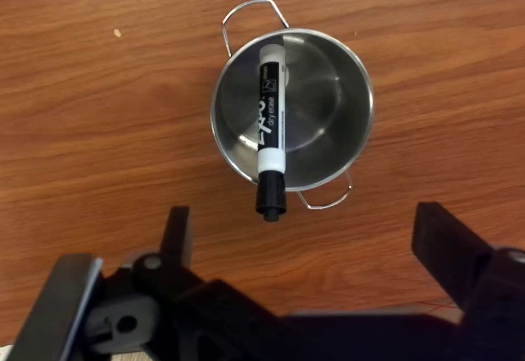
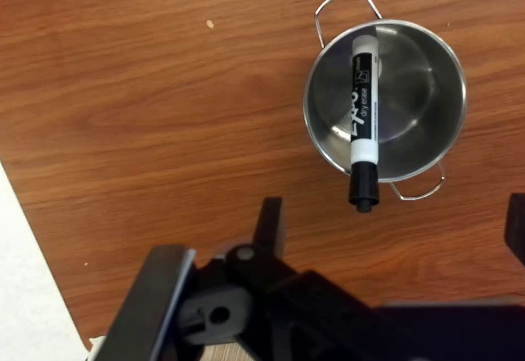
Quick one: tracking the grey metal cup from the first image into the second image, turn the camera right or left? Right
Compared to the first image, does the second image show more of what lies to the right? No
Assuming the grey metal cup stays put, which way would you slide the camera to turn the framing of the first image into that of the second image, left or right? Left
